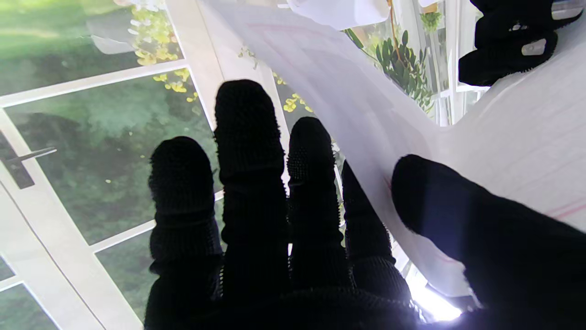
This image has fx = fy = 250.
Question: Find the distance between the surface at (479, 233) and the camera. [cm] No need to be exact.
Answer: 6cm

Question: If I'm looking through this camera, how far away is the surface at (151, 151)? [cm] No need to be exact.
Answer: 37cm

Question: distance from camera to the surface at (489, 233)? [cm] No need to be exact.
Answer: 6cm

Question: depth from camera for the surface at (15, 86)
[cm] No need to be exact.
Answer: 29cm

